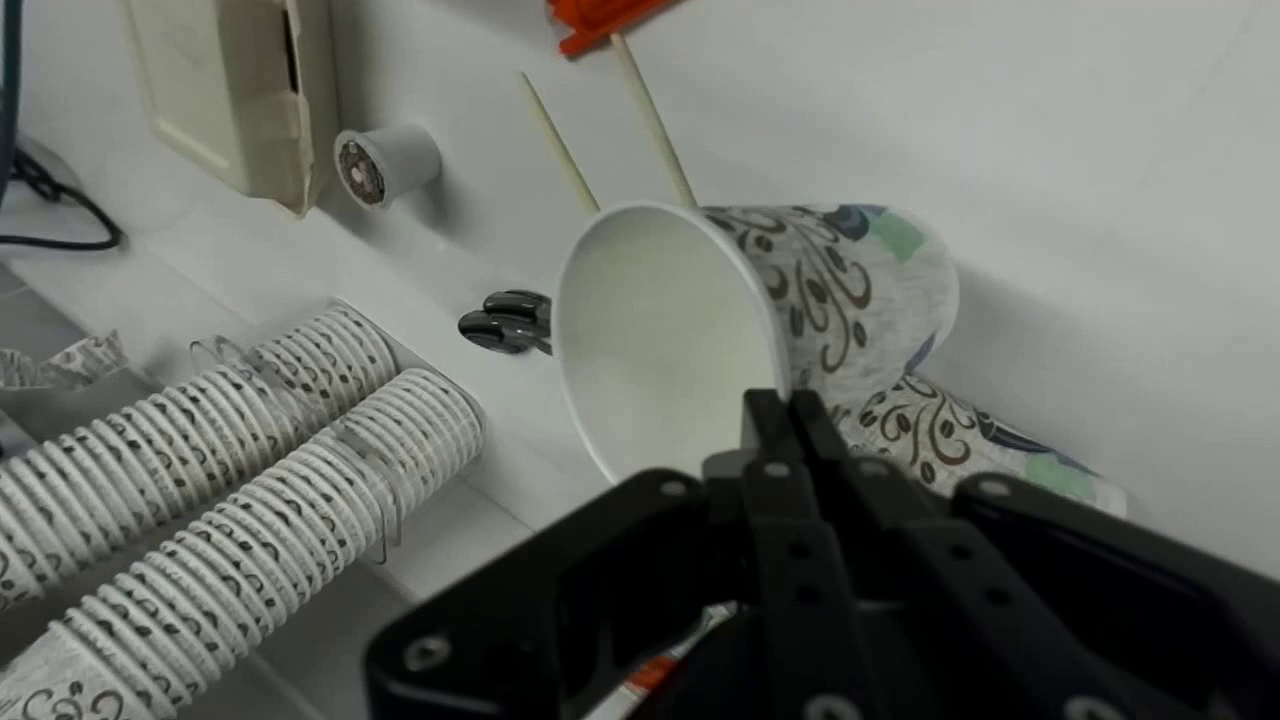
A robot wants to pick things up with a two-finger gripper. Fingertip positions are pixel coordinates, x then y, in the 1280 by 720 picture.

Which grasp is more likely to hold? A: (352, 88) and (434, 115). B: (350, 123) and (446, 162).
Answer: B

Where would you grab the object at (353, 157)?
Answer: [[373, 103], [423, 211]]

